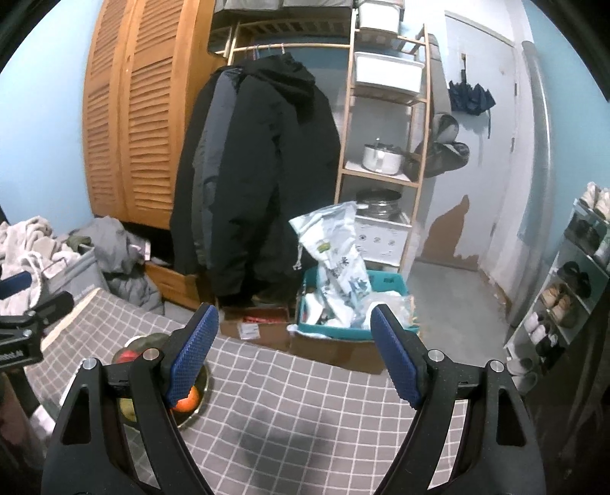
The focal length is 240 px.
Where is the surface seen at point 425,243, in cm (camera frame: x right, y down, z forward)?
(97.7, -2.5, 157.6)

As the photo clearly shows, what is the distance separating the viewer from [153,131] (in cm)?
66.4

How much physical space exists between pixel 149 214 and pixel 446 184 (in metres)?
1.75

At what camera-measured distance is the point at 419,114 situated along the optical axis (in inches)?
32.10

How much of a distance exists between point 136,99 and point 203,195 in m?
0.54

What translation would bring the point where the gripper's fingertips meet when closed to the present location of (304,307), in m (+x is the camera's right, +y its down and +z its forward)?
(0.027, 0.151, 0.572)

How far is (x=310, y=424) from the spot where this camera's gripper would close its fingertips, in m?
0.36

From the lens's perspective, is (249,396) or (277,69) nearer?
(249,396)

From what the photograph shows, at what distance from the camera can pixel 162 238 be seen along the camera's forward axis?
1.08 meters

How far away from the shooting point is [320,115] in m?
0.81

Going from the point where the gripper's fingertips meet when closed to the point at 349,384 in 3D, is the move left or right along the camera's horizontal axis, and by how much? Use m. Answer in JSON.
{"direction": "right", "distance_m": 0.110}

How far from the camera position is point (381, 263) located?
0.83 m

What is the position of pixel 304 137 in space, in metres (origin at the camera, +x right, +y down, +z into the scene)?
(0.032, -0.364, 0.725)

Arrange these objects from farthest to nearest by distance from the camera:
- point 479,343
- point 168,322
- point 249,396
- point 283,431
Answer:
point 479,343, point 168,322, point 249,396, point 283,431

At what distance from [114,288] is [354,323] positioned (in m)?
0.96

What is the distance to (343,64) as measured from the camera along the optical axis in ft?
2.67

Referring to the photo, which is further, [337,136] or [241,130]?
[337,136]

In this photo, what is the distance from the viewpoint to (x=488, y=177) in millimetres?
1212

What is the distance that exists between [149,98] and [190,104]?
0.647ft

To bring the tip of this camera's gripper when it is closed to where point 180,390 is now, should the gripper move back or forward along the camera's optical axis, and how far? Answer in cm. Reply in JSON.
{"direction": "back", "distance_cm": 6.4}

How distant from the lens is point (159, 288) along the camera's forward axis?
1004 millimetres

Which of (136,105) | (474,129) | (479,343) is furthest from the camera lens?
(474,129)

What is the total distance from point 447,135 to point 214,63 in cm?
90.7

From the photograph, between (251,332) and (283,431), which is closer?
(283,431)

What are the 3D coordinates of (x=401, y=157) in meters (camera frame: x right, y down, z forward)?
(0.388, -0.324, 0.754)

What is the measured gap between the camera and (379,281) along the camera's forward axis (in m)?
0.80

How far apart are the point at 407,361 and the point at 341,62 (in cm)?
115.9
